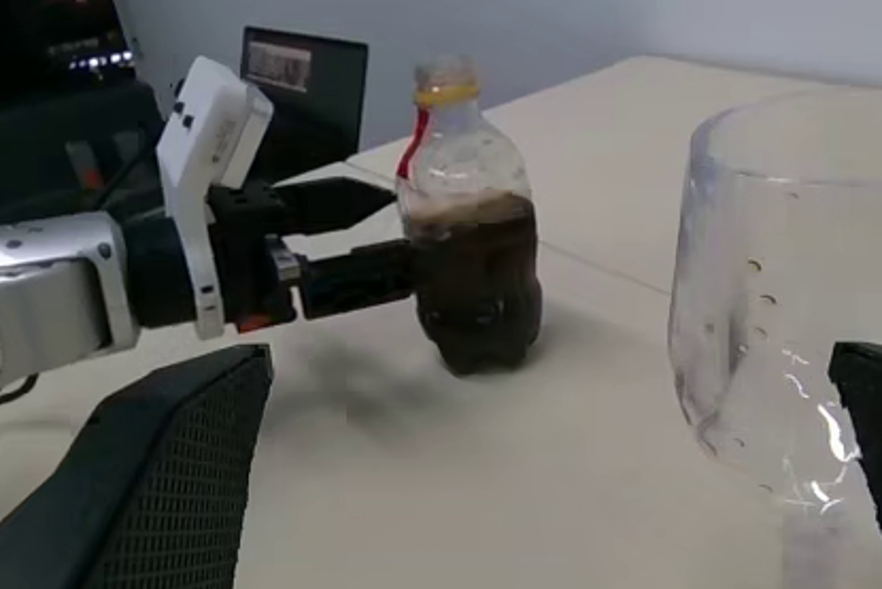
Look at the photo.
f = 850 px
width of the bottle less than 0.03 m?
No

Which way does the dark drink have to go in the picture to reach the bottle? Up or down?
Up

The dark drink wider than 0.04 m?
Yes

